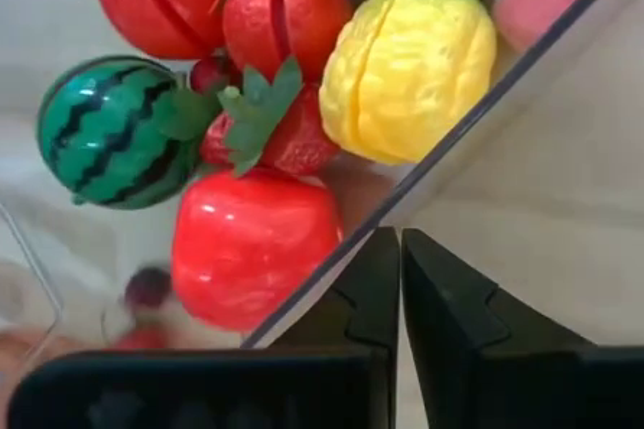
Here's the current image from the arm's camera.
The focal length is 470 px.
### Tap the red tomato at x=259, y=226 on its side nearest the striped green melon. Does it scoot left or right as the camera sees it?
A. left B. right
B. right

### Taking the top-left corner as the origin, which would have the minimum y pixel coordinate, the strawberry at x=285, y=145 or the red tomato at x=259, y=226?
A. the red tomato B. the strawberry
B. the strawberry

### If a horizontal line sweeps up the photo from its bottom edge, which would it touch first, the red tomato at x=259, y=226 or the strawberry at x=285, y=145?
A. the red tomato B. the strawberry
A. the red tomato

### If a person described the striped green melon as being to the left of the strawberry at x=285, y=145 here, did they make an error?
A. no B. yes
A. no

